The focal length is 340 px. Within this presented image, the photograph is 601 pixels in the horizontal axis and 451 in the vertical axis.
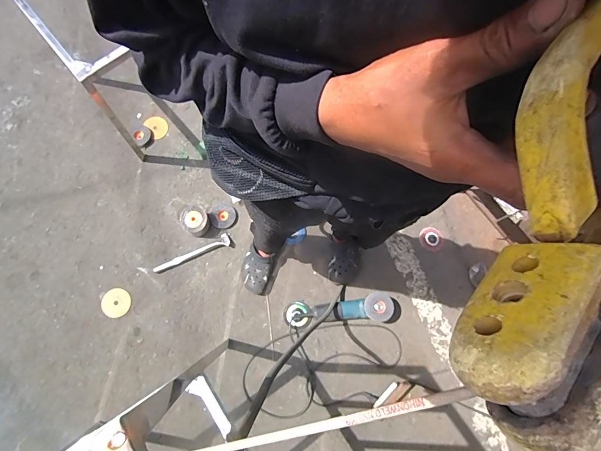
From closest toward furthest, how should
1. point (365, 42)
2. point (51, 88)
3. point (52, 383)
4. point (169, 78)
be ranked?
point (365, 42) → point (169, 78) → point (52, 383) → point (51, 88)

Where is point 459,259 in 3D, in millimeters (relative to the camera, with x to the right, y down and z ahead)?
(595, 129, 1344)

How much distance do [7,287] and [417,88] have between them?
4.647ft

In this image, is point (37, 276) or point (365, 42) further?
point (37, 276)

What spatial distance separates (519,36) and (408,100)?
0.165ft

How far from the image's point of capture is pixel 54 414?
0.989 metres

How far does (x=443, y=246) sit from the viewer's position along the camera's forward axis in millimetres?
1340

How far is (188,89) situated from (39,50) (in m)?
1.523

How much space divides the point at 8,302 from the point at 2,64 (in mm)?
951

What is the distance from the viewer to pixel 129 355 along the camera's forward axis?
109.3cm

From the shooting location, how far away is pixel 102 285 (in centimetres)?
113.2

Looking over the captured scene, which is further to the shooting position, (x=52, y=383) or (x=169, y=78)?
(x=52, y=383)

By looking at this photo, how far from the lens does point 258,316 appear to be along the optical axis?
1.192 metres

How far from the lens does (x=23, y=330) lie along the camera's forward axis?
1046mm

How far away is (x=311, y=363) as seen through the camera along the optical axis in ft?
3.845

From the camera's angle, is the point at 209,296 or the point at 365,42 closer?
the point at 365,42

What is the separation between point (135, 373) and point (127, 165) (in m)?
0.764

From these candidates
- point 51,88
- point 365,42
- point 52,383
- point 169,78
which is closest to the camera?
point 365,42

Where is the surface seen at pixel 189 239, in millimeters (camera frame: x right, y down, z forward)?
(-415, 52, 1218)

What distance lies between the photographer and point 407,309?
1262 millimetres

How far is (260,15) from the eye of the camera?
0.622 ft

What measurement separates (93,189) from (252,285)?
2.318ft

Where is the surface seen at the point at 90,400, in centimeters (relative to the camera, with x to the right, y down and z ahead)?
(-68.0, 56.4, 102.8)
